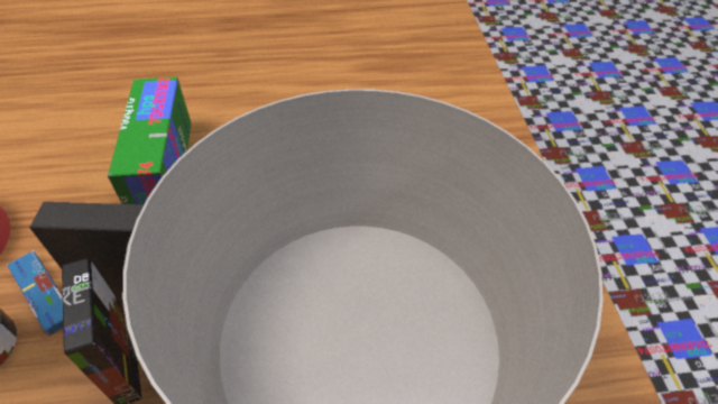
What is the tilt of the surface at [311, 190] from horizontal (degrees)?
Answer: 78
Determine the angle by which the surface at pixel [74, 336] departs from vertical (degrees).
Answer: 90
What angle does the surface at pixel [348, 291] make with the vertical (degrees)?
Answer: 90
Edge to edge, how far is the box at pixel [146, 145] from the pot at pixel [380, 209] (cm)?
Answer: 7.1
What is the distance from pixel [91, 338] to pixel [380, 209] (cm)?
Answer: 20.8
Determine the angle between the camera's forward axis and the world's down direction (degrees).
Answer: 40
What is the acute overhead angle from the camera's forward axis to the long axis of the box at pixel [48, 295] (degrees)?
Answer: 43
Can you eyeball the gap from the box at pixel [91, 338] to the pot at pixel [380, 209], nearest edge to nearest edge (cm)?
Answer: 3.1
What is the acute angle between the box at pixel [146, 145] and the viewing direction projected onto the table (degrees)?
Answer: 7
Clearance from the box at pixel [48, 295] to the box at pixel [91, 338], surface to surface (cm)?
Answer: 2.6
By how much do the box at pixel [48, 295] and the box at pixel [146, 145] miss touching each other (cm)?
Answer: 6.6
